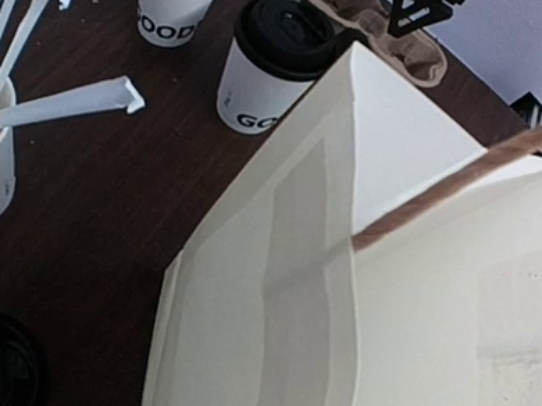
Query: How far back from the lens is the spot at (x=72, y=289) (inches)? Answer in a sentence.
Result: The image puts the spot at (x=72, y=289) at a depth of 13.2 inches.
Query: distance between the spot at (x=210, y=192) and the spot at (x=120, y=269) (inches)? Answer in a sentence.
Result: As the crow flies, the spot at (x=210, y=192) to the spot at (x=120, y=269) is 4.1 inches.
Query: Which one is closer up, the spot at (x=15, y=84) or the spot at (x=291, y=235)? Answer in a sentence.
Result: Of the two, the spot at (x=15, y=84) and the spot at (x=291, y=235), the one nearest the camera is the spot at (x=291, y=235).
